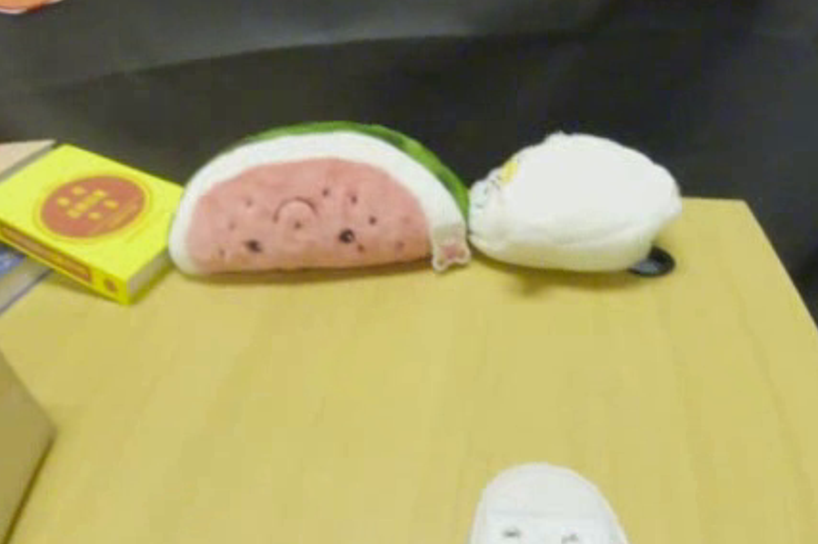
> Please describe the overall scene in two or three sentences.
A light wooden table stands in front of a dark backdrop. A plush toy shaped like a watermelon slice rests near the back edge, between a bright yellow box-like item with a red oval on the left and a soft, rounded white object on the right. Part of another white object with two dark marks appears at the bottom of the view.
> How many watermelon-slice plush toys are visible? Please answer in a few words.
One plush toy
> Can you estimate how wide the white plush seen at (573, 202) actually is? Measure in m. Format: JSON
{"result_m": 0.194}
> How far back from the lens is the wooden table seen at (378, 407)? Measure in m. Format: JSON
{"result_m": 0.437}
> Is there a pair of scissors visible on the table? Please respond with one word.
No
